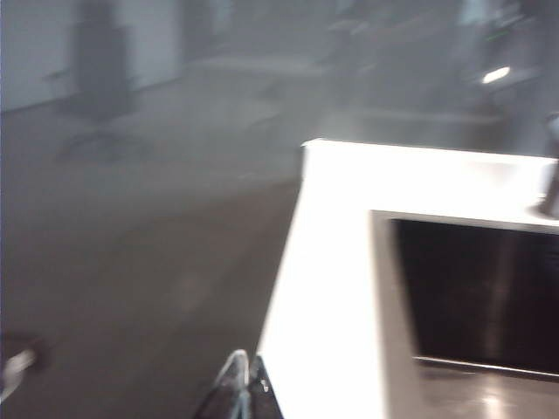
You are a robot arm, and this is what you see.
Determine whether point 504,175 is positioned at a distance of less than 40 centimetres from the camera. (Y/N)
N
